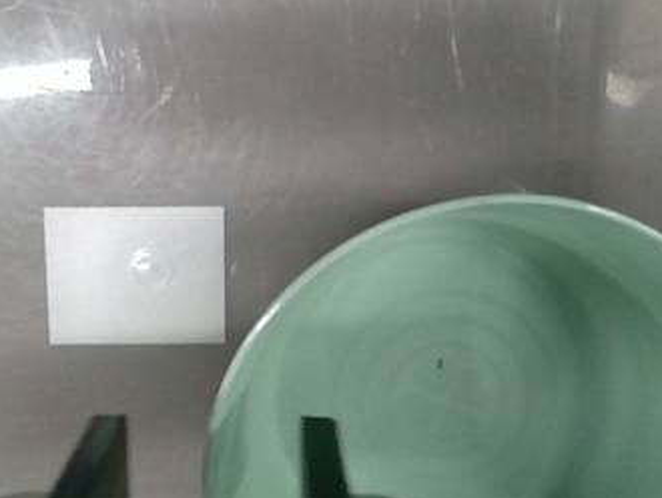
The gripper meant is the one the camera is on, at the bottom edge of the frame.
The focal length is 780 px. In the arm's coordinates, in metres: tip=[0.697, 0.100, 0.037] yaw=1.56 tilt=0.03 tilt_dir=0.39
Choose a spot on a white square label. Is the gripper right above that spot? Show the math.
White square label: at (137, 276)
Going straight down, the gripper lands at: (210, 489)
Error right in the picture ≈ -0.019 m
Error up in the picture ≈ 0.039 m
Picture right, in the arm's axes = (cos(yaw), sin(yaw)) = (cos(1.56), sin(1.56)) = (0.011, 1.000)
Picture up, in the arm's axes = (-sin(yaw), cos(yaw)) = (-1.000, 0.011)
Move = error right * picture right + error up * picture up = -0.019 * (0.011, 1.000) + 0.039 * (-1.000, 0.011) = (-0.039, -0.019) m
New position = tip + move = (0.697, 0.100) + (-0.039, -0.019) = (0.658, 0.081) m
Length of the move = sqrt((-0.039)^2 + (-0.019)^2) = 0.043 m
Lined up (within 0.02 m)? 0.043 >= 0.02, so no
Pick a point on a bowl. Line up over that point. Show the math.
Bowl: at (514, 432)
Going straight down, the gripper lands at: (210, 489)
Error right in the picture ≈ 0.080 m
Error up in the picture ≈ -0.007 m, after correcting for the viewing angle (in raw pixels, the point is above the landing spot)
Picture right, in the arm's axes = (cos(yaw), sin(yaw)) = (cos(1.56), sin(1.56)) = (0.011, 1.000)
Picture up, in the arm's axes = (-sin(yaw), cos(yaw)) = (-1.000, 0.011)
Move = error right * picture right + error up * picture up = 0.080 * (0.011, 1.000) + (-0.007) * (-1.000, 0.011) = (0.008, 0.080) m
New position = tip + move = (0.697, 0.100) + (0.008, 0.080) = (0.705, 0.180) m
Length of the move = sqrt(0.008^2 + 0.080^2) = 0.080 m
Lined up already (within 0.02 m)? 0.080 >= 0.02, so no
